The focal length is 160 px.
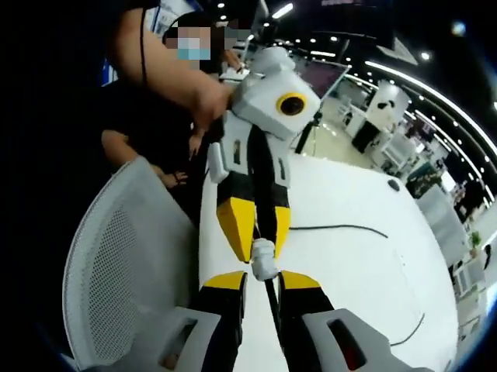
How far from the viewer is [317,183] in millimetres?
501

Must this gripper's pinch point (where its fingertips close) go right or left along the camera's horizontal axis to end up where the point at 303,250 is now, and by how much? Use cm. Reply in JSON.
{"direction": "right", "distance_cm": 9.8}

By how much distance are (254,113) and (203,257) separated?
9.85 inches

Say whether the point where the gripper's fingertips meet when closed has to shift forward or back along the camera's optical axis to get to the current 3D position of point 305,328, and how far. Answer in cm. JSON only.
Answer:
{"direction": "back", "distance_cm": 8.0}

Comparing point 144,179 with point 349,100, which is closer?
point 144,179

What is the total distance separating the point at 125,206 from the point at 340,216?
1.632ft

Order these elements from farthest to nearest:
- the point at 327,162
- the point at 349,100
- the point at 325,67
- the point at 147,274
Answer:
the point at 349,100 → the point at 327,162 → the point at 325,67 → the point at 147,274

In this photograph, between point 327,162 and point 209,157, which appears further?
point 327,162

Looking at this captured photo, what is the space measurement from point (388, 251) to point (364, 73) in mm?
6187

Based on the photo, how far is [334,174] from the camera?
1.879 ft

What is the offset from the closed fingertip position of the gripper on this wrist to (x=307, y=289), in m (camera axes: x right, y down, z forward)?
(0.025, -0.007, -0.048)

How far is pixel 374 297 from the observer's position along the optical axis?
0.259m

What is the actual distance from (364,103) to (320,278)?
5922mm

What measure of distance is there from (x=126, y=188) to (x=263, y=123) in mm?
199

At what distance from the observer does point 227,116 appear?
5.21 inches

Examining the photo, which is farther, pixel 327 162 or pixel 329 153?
pixel 329 153

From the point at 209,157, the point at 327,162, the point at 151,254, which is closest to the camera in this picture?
the point at 209,157

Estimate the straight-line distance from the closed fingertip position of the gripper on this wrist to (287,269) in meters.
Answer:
0.195

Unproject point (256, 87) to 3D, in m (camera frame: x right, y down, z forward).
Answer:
(0.001, -0.082, 0.109)

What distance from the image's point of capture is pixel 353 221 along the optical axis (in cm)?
42.5

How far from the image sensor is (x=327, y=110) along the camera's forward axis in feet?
13.349

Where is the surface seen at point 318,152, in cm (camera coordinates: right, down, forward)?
(95.9, -61.6, 235.6)

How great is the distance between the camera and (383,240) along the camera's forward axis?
1.302 feet

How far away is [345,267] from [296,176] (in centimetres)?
30.0

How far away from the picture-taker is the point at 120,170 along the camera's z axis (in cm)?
17.5

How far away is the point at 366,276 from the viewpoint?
11.82 inches

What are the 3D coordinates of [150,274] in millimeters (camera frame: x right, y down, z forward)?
(-164, 130, 196)
